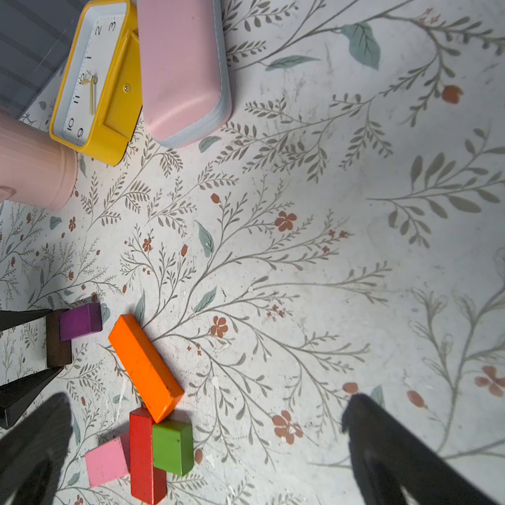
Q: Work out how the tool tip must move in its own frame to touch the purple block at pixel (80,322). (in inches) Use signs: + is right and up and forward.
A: -5.7, -4.5, 6.9
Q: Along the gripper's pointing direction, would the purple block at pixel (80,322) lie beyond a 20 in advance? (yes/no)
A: No
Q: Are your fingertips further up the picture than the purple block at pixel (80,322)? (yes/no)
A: No
